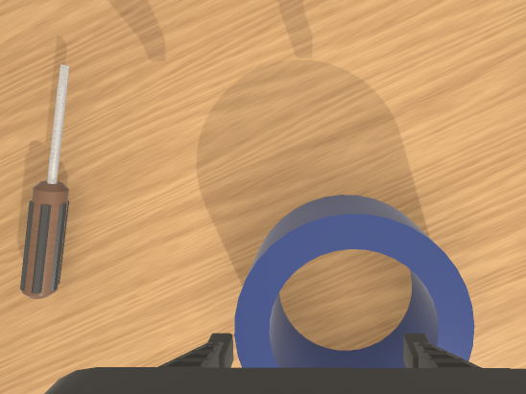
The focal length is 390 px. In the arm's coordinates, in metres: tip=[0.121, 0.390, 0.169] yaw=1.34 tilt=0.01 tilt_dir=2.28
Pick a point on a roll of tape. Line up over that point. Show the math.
Roll of tape: at (343, 232)
Going straight down, the gripper lands at: (316, 268)
Error right in the image ~ 0.011 m
Error up in the image ~ 0.035 m
Image right, in the arm's axes = (cos(yaw), sin(yaw)) = (cos(1.34), sin(1.34)) = (0.229, 0.973)
Image up, in the arm's axes = (-sin(yaw), cos(yaw)) = (-0.973, 0.229)
Move = error right * image right + error up * image up = 0.011 * (0.229, 0.973) + 0.035 * (-0.973, 0.229) = (-0.032, 0.019) m
Target = tip + move = (0.121, 0.390) + (-0.032, 0.019) = (0.089, 0.409) m
Distance to move = sqrt((-0.032)**2 + 0.019**2) = 0.037 m
Lined up before moving (within 0.02 m)? 0.037 >= 0.02, so no
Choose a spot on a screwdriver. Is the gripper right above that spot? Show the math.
Screwdriver: at (47, 216)
Going straight down, the gripper lands at: (316, 268)
Error right in the image ~ -0.141 m
Error up in the image ~ 0.036 m
Image right, in the arm's axes = (cos(yaw), sin(yaw)) = (cos(1.34), sin(1.34)) = (0.229, 0.973)
Image up, in the arm's axes = (-sin(yaw), cos(yaw)) = (-0.973, 0.229)
Move = error right * image right + error up * image up = -0.141 * (0.229, 0.973) + 0.036 * (-0.973, 0.229) = (-0.067, -0.129) m
Target = tip + move = (0.121, 0.390) + (-0.067, -0.129) = (0.054, 0.261) m
Distance to move = sqrt((-0.067)**2 + (-0.129)**2) = 0.145 m
Lined up (within 0.02 m)? 0.145 >= 0.02, so no
